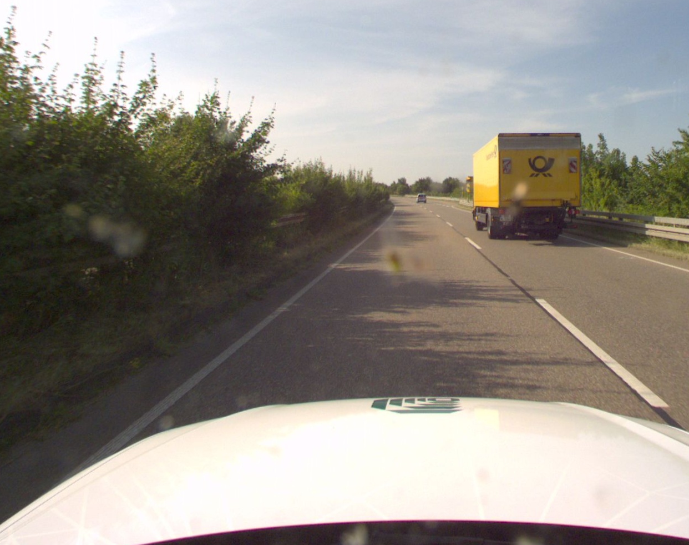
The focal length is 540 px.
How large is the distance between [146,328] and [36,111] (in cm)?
234

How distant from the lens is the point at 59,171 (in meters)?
5.12

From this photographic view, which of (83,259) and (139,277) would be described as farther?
(139,277)

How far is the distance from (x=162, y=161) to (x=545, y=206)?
11.3 metres

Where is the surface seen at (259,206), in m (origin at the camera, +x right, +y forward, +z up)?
(-1.60, 10.60, 1.27)

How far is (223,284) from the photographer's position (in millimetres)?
8719

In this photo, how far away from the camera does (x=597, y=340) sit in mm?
5466

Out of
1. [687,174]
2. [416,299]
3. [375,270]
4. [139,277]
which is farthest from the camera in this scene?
[687,174]

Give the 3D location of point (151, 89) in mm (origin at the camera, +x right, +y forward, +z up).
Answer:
(-2142, 6116, 2041)

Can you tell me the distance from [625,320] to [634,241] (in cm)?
1009

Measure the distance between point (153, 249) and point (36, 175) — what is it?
80.4 inches

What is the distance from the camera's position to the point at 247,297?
827cm

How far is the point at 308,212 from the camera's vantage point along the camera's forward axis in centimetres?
1735

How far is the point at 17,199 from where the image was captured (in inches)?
178

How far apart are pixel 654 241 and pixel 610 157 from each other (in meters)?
21.4

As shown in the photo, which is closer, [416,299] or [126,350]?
[126,350]

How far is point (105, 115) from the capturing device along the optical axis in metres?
5.46

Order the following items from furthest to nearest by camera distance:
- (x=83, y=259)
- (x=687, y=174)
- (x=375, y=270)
1. (x=687, y=174)
2. (x=375, y=270)
3. (x=83, y=259)

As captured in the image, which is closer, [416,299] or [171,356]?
[171,356]

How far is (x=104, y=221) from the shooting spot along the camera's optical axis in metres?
5.13

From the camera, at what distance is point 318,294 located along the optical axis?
8737mm

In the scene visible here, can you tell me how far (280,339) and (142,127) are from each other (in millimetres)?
2892

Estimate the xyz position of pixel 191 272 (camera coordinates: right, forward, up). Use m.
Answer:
(-2.39, 9.05, 0.04)
